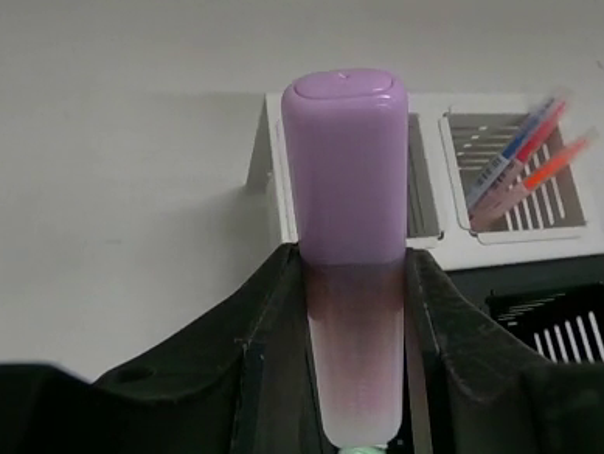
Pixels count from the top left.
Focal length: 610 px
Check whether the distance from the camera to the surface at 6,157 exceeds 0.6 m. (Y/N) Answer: N
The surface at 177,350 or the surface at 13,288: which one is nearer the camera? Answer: surface at 177,350
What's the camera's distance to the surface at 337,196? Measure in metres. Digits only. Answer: 0.117
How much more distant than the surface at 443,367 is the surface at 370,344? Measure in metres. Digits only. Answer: 0.069
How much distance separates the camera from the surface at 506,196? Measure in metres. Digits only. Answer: 0.364
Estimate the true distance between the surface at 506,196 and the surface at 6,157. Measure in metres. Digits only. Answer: 0.328
